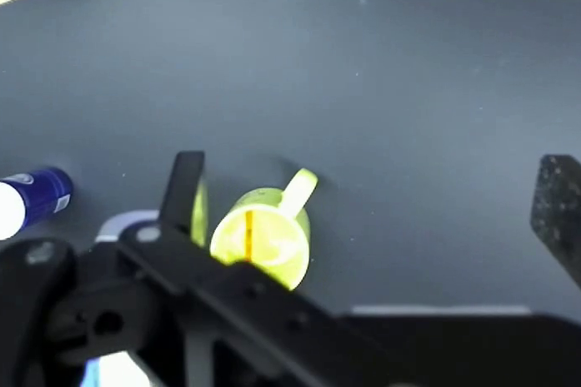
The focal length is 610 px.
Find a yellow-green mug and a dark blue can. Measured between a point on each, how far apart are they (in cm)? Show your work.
Yellow-green mug: pixel (261, 236), depth ≈ 55.5 cm
Dark blue can: pixel (24, 196), depth ≈ 55.4 cm
Gap across the image ≈ 21.8 cm
Depth gap = 55.5 - 55.4 = 0.1 cm
Straight-line distance = √(gap across the image² + depth gap²) = √(21.8² + 0.1²) = 21.8 cm
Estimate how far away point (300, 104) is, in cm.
62.0
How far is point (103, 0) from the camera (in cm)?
63.7
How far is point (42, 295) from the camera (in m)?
0.097
